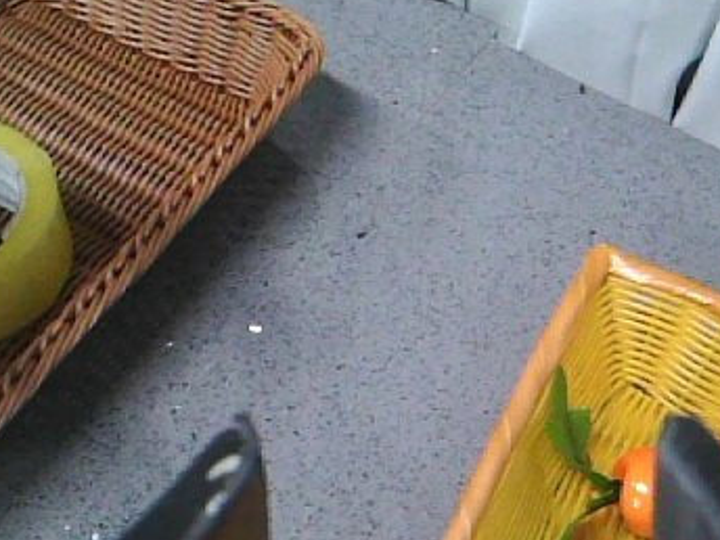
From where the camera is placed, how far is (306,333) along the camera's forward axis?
0.54 meters

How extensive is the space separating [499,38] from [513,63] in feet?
0.08

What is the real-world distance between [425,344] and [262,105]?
15.2 cm

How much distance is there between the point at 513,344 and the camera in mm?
544

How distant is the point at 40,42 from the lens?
0.63 metres

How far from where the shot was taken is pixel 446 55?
0.66 metres

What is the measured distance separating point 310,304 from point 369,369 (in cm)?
5.0

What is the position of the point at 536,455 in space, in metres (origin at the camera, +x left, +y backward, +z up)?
(-0.079, -0.458, -0.083)

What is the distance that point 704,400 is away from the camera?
1.655 feet

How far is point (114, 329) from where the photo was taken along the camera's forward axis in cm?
54.0

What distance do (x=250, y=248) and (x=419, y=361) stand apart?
115 mm

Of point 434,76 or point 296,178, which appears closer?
point 296,178

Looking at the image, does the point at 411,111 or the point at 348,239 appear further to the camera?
the point at 411,111

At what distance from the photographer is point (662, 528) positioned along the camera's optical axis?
0.347ft

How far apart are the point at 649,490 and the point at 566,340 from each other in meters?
0.08

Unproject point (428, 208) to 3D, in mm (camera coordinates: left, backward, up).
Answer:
(-40, -594, 36)

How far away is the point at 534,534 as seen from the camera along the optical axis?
46.1 cm

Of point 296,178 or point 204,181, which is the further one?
point 296,178

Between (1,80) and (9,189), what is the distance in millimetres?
132

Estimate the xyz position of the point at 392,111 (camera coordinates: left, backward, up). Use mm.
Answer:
(-20, -634, 98)

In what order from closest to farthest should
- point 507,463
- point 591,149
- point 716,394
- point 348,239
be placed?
point 507,463
point 716,394
point 348,239
point 591,149

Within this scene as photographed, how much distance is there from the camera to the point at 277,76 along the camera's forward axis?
574mm

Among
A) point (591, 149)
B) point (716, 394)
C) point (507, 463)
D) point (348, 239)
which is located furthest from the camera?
point (591, 149)
